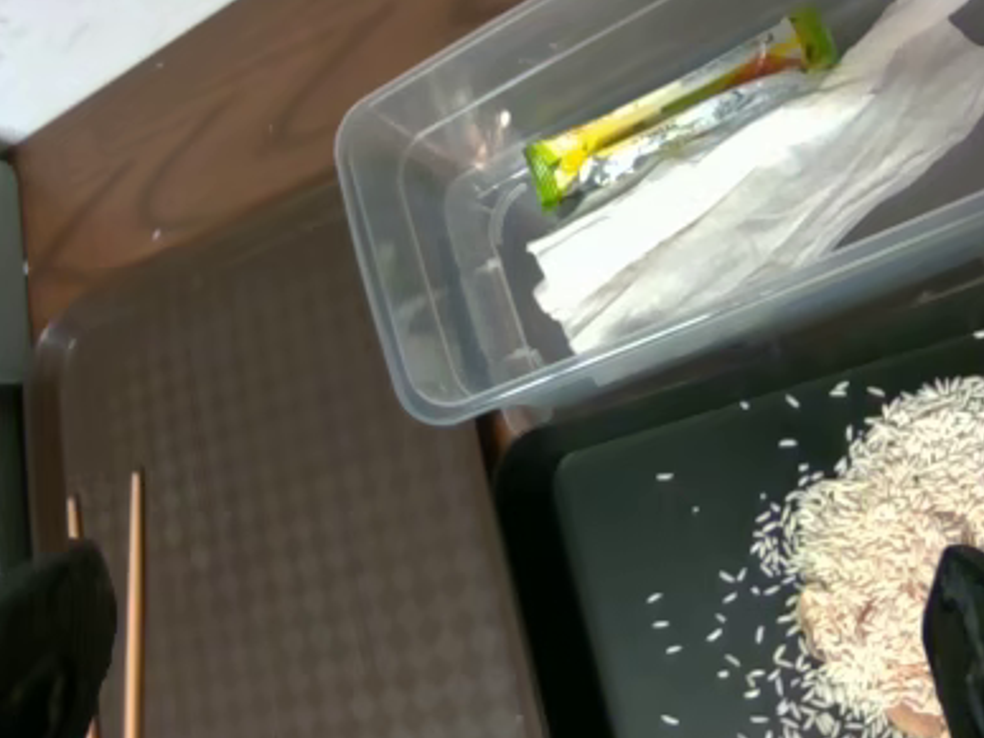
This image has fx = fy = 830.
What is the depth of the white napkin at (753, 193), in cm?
32.5
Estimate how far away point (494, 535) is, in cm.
37.2
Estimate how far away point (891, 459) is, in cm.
31.3
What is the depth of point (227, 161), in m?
0.487
